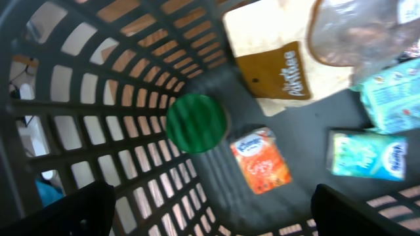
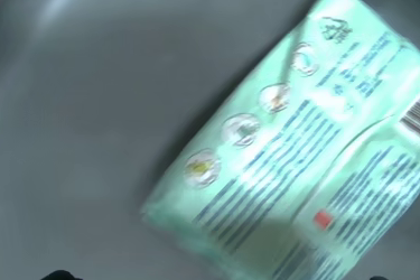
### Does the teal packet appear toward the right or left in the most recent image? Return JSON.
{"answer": "right"}

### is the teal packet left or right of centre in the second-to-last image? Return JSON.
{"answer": "right"}

